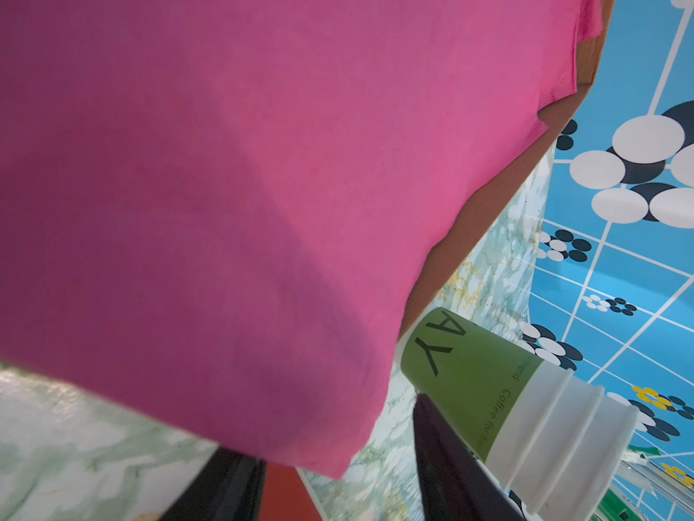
Q1. Depth-wise, which is further back, the spot at pixel (486, 240) or the spot at pixel (658, 233)? Tell me briefly.
A1. Probably the spot at pixel (658, 233).

Q2. Which of the spot at pixel (643, 128) and the spot at pixel (489, 183) is at the front, depth-wise? Tell me briefly.
A2. The spot at pixel (489, 183) is nearer the lens.

Q3. Measure the spot at pixel (643, 128) to the spot at pixel (11, 486), straight line. Round it. Tell me briefly.
A3. 54 cm

Q4. I'd like the distance from the camera to the spot at pixel (627, 326). Round it. Tell me briefly.
A4. It's about 53 cm away.

Q5. dist the spot at pixel (489, 183) to the spot at pixel (486, 240)? Round it. Tell me briefly.
A5. It comes to 17 cm.

Q6. Tell me how far into the scene the spot at pixel (460, 369) sits, measured from the camera. Round it. Tell me briefly.
A6. Estimated at 22 cm.

Q7. How far into the scene is the spot at pixel (11, 486), counting from the camera? Round it. Tell me briefly.
A7. 11 cm or so.

